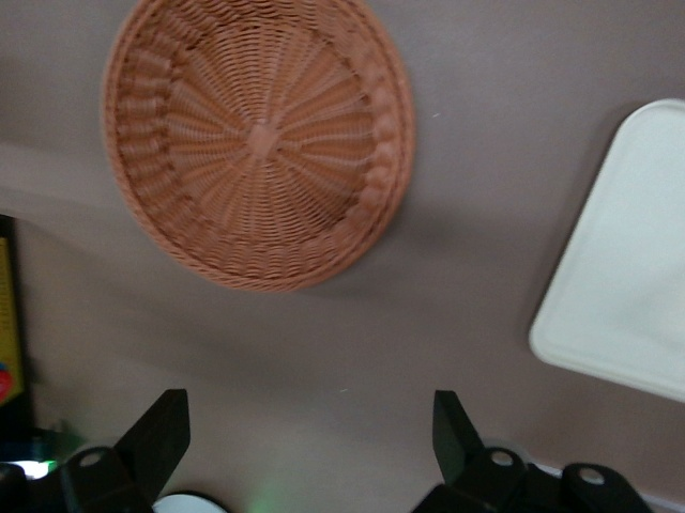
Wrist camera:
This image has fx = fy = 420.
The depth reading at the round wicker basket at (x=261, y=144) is 41.4 centimeters.
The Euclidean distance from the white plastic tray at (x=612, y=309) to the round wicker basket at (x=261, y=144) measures 39.1 centimeters.
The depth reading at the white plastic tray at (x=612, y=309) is 41.7 centimeters.
